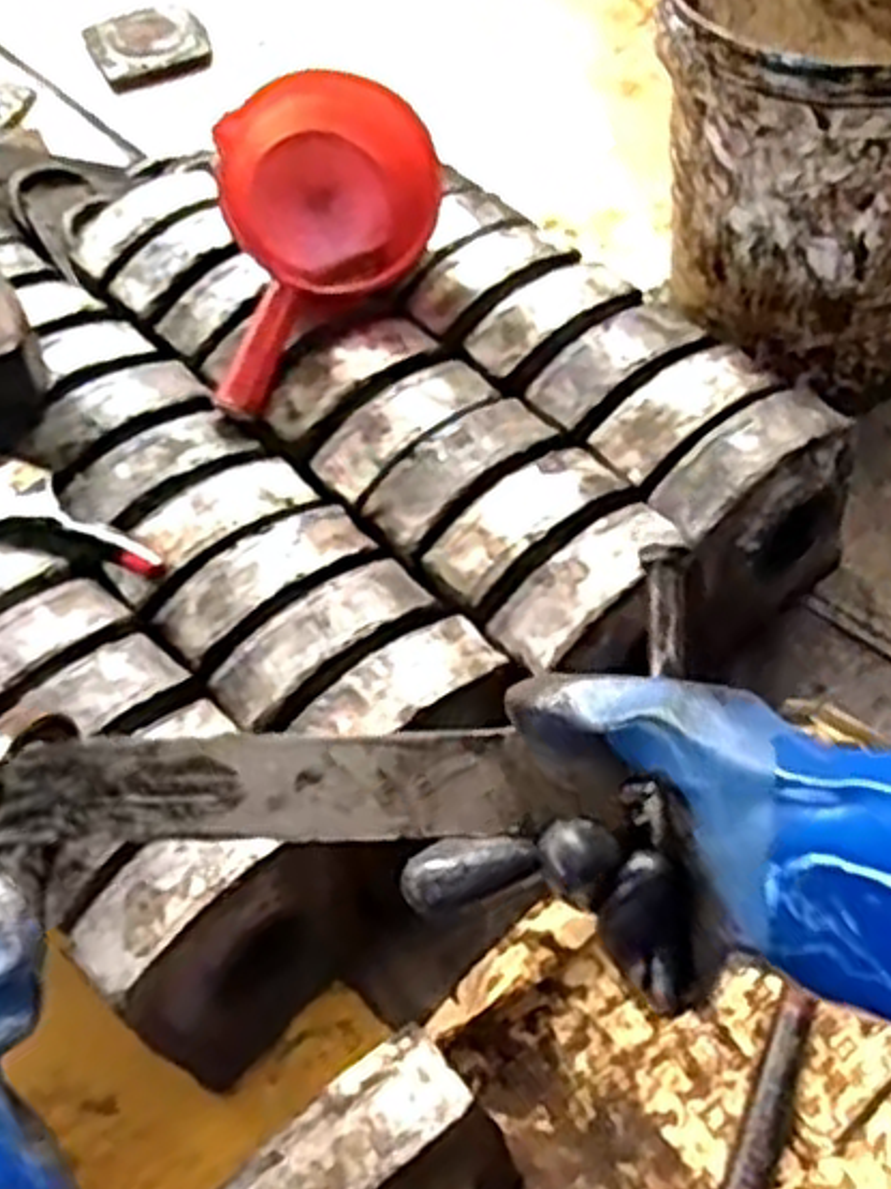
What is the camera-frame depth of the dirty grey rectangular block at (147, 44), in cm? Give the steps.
Edge pixels: (91, 59), (206, 29)
Real size parallel to the image plane ≈ 14.4 cm
Size in pixels = √((206 − 91)² + (59 − 29)²) = 119 px
Focal length ≈ 1250 px
Depth = focal length × real size / size in pixels = 1250 × 14.4 / 119 = 151.3 cm
